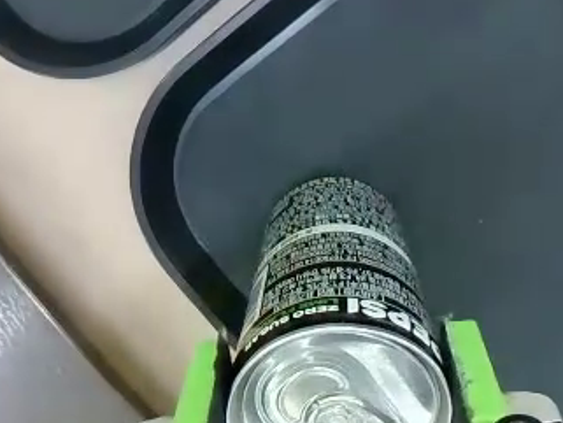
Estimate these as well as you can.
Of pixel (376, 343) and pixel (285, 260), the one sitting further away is pixel (285, 260).
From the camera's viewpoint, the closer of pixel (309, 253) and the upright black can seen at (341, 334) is the upright black can seen at (341, 334).
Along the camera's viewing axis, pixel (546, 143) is 232 mm out.
